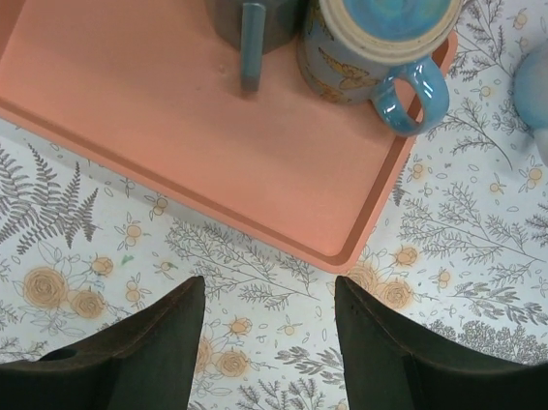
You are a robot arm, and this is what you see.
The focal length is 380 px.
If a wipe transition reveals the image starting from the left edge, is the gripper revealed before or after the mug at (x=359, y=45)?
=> Before
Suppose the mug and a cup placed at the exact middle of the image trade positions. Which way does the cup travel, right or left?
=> Right
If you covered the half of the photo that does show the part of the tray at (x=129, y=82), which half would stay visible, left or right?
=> Right
